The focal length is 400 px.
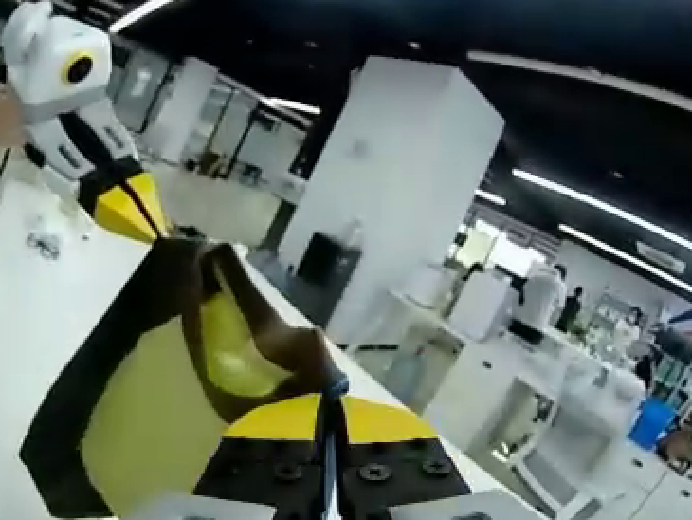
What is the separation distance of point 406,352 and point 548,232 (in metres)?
4.310

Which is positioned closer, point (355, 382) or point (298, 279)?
point (355, 382)

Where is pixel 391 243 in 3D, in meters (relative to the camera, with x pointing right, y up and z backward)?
(0.359, 0.126, -3.157)

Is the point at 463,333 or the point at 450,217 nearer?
the point at 463,333

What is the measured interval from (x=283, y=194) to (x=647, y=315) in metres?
6.048

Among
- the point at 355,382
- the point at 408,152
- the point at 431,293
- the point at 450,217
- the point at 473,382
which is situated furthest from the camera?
the point at 450,217

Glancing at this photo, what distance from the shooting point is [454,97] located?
294.7 centimetres

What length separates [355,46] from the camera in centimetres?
356.3

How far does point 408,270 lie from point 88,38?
3.306 m

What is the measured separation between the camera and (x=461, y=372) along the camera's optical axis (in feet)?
7.850

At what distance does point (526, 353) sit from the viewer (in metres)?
2.680

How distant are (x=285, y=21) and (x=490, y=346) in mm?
3583

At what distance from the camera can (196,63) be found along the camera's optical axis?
5929mm

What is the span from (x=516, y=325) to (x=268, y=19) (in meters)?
4.215

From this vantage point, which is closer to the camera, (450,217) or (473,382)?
(473,382)

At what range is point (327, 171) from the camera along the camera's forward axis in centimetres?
351.2

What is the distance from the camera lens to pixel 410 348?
3.582 m

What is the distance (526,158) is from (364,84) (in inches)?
92.81

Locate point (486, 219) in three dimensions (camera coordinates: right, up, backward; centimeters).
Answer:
(231.5, 64.0, -630.8)

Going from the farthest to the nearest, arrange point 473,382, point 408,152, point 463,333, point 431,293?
1. point 408,152
2. point 431,293
3. point 463,333
4. point 473,382

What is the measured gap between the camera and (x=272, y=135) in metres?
6.332

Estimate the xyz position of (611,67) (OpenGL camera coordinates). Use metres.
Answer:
(1.819, 1.242, -2.039)

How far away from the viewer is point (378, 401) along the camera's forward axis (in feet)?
3.822
